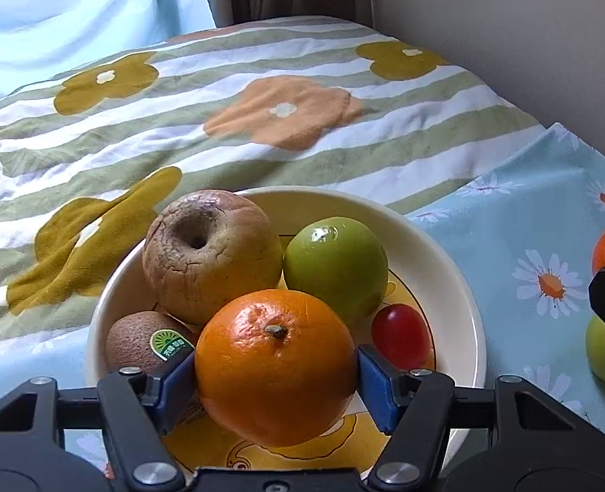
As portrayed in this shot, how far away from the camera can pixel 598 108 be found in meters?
0.68

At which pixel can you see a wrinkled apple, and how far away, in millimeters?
(212,259), 183 millimeters

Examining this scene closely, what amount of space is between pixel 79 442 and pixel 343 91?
2.414 ft

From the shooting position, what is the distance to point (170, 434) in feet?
0.58

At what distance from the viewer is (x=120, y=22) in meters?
1.14

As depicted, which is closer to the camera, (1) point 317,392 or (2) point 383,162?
(1) point 317,392

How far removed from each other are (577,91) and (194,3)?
1201 millimetres

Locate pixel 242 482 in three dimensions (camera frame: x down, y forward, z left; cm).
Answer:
(3.8, 5.8, 0.9)

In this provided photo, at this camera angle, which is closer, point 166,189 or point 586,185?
point 586,185

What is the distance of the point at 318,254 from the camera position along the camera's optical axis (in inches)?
7.77

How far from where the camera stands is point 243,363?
0.12 meters

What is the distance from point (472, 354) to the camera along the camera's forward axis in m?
0.18

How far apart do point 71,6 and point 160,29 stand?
330 millimetres

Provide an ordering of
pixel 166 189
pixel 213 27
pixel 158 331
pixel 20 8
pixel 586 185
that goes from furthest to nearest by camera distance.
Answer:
1. pixel 213 27
2. pixel 20 8
3. pixel 166 189
4. pixel 586 185
5. pixel 158 331

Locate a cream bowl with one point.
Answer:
[449, 265]

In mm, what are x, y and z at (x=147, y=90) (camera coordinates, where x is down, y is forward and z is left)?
(-337, 795, 327)

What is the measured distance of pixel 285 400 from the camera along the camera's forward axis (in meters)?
0.12

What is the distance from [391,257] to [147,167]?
51.4 cm

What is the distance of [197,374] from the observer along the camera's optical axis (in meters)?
0.13
